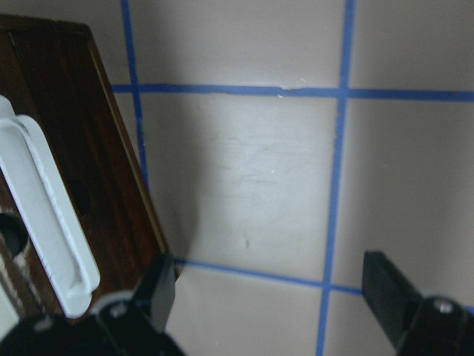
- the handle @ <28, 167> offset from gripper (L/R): 0.187 m to the left
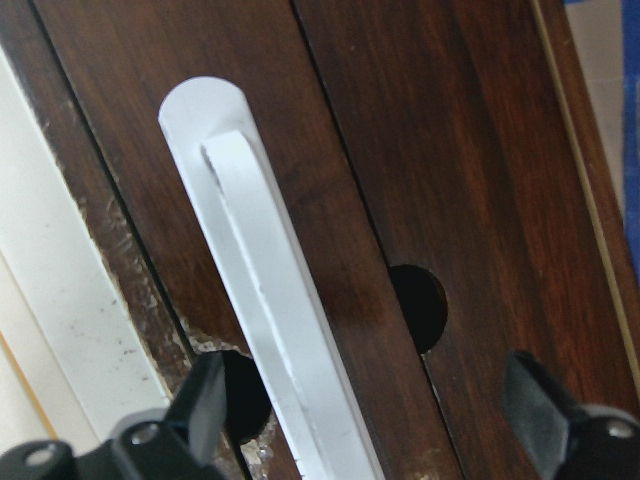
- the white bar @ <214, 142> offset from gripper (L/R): 0.044 m to the left
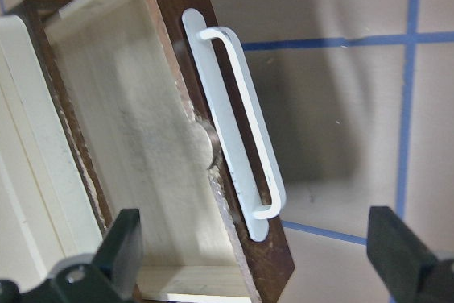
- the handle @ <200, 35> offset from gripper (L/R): 0.036 m to the left
